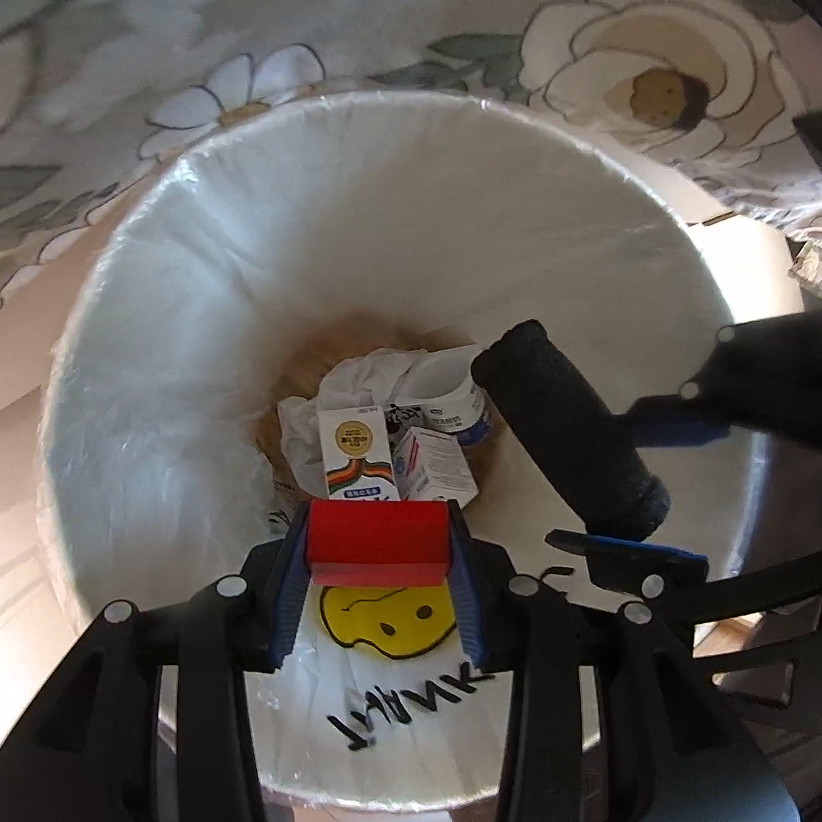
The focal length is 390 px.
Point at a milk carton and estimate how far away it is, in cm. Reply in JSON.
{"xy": [355, 459], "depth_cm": 27.2}
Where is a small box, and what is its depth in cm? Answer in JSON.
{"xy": [435, 469], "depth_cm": 27.1}
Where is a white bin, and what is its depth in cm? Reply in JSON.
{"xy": [136, 262], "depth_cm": 7.9}
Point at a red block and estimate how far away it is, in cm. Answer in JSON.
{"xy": [378, 536], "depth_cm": 10.1}
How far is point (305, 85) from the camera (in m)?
0.067
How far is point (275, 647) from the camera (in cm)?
6.5
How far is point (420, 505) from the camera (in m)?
0.107
